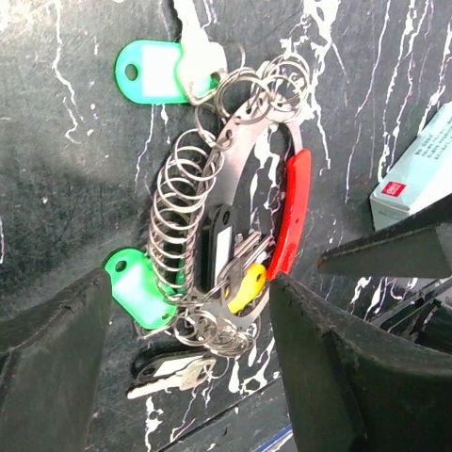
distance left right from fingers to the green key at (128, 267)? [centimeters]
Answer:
2.6 cm to the left
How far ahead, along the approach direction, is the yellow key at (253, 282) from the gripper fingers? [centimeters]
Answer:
4.5 cm
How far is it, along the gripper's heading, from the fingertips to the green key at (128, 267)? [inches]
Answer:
0.7 in
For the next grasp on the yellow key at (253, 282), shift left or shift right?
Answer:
right
